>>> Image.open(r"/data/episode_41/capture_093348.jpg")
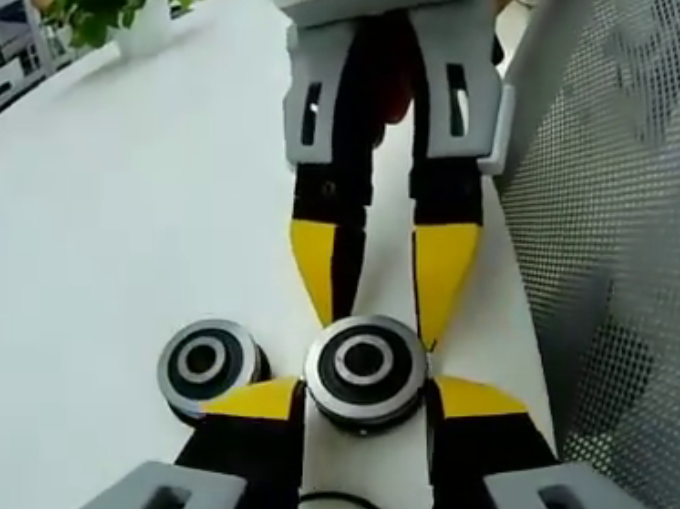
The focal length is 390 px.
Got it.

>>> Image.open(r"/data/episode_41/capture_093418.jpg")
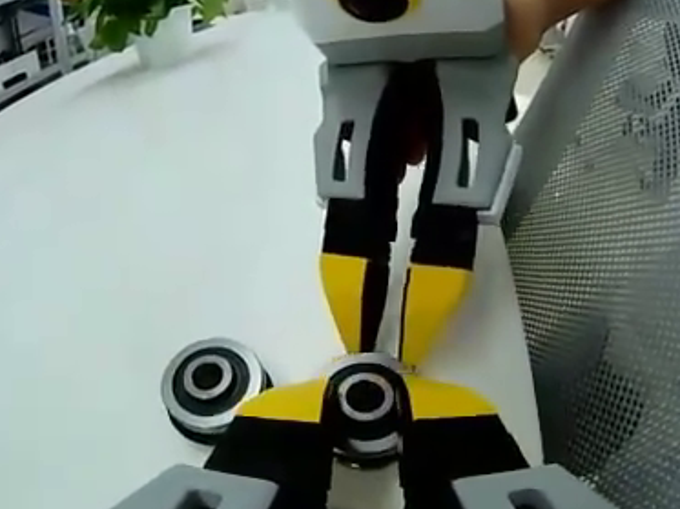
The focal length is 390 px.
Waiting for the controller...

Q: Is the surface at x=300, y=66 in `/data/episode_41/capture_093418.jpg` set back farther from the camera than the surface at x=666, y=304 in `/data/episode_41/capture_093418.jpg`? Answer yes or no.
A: Yes
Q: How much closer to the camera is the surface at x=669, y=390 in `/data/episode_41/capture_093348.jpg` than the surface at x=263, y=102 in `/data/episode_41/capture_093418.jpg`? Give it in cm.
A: 33.0 centimeters
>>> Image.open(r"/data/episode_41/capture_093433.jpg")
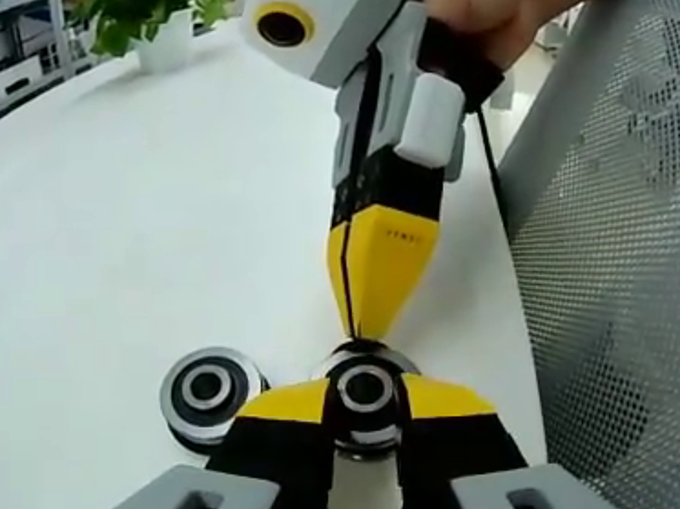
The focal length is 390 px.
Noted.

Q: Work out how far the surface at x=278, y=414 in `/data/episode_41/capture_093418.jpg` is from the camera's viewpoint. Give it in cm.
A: 9.1 centimeters
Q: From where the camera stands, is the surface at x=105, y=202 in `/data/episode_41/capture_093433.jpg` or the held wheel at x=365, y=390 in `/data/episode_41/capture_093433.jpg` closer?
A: The held wheel at x=365, y=390 in `/data/episode_41/capture_093433.jpg`
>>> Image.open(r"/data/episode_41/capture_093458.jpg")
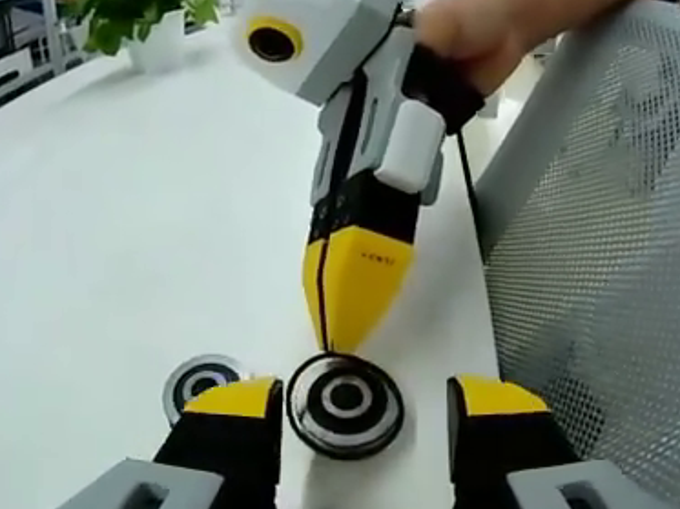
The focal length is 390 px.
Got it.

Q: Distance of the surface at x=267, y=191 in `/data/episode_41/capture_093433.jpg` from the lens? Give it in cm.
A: 27.1 centimeters
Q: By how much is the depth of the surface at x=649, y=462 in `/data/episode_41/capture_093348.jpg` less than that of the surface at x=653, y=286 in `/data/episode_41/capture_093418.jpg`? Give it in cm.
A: 3.1 centimeters
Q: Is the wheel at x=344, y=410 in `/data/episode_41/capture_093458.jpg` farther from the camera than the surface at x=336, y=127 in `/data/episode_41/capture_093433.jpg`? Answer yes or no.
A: No
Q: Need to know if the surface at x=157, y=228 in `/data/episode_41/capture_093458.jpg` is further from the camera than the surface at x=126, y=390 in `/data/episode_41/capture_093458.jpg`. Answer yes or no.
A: Yes
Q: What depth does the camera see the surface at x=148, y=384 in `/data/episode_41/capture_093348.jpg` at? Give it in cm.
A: 14.8 centimeters
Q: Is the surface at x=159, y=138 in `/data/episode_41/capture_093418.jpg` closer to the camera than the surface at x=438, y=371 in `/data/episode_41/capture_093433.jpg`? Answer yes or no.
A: No
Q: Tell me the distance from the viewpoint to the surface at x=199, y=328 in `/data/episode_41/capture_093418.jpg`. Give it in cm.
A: 17.7 centimeters
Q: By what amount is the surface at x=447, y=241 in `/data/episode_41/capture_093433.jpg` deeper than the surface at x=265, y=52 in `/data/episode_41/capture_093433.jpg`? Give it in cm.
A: 4.9 centimeters
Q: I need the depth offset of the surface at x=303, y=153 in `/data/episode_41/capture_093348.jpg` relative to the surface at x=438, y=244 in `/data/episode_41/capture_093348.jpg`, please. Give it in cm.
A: 2.2 centimeters
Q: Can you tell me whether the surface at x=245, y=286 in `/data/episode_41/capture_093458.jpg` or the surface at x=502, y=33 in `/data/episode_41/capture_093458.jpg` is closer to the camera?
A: The surface at x=502, y=33 in `/data/episode_41/capture_093458.jpg`
